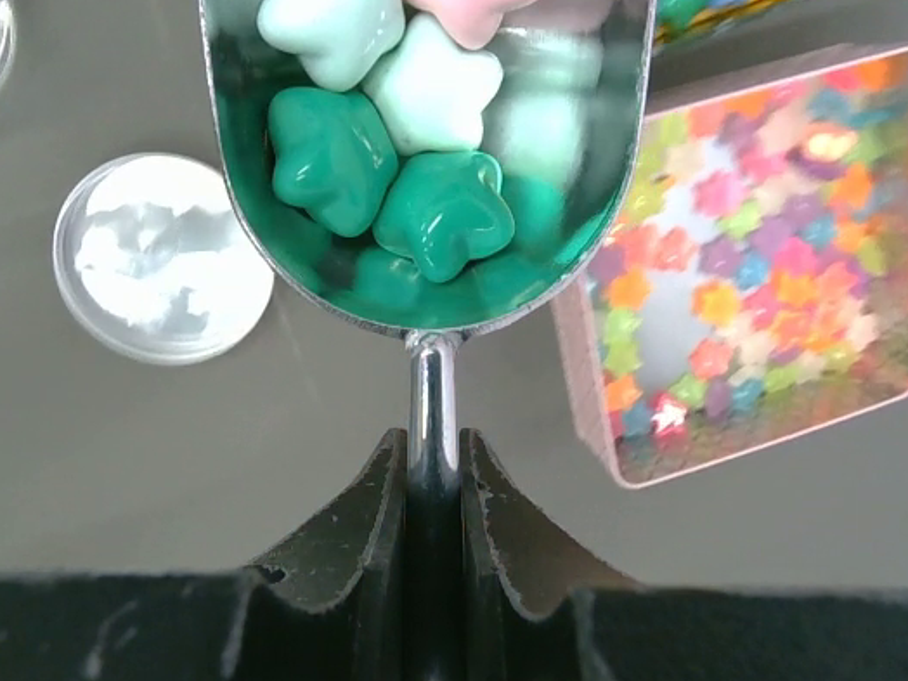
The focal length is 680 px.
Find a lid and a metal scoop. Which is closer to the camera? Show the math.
Lid: pixel (162, 257), depth ≈ 28.8 cm
Metal scoop: pixel (434, 387), depth ≈ 11.7 cm
Compare the depths: 11.7 < 28.8
Closer: metal scoop
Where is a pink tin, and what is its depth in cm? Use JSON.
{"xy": [768, 262], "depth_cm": 34.4}
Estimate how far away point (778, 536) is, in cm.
43.0
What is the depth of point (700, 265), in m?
0.340
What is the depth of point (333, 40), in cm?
11.4
